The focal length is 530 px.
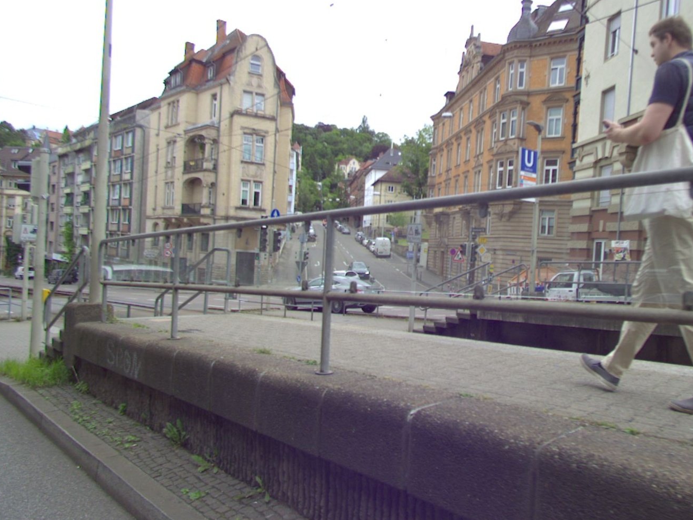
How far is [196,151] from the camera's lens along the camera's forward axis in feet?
157

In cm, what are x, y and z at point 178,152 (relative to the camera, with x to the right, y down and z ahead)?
(-1476, -926, 4813)

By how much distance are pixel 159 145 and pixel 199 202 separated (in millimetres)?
8661

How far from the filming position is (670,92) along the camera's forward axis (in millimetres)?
2102

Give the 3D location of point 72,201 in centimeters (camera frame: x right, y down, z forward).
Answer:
(-3795, -792, 7714)

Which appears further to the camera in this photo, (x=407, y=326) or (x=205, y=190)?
(x=205, y=190)

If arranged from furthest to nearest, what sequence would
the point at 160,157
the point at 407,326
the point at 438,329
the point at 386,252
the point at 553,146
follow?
the point at 386,252 > the point at 160,157 > the point at 553,146 > the point at 407,326 > the point at 438,329

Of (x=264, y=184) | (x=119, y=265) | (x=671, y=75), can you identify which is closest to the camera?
(x=671, y=75)

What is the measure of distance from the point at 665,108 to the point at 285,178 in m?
48.6

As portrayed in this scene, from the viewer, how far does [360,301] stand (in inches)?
739

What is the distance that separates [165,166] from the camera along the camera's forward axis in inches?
1987

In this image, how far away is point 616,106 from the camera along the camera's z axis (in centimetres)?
237

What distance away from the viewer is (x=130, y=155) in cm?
5918

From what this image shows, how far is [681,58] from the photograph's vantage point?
208 cm

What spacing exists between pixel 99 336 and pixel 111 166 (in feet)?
187

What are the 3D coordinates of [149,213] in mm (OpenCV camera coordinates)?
(-19845, -4509, 55661)

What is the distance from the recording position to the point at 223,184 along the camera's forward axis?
43.7 metres

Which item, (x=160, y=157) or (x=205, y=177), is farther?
(x=160, y=157)

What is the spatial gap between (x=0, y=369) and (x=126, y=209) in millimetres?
55919

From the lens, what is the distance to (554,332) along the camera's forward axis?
35.2 feet

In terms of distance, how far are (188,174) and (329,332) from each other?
119 feet

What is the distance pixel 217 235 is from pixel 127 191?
22612mm

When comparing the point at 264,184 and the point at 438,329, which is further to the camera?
the point at 264,184
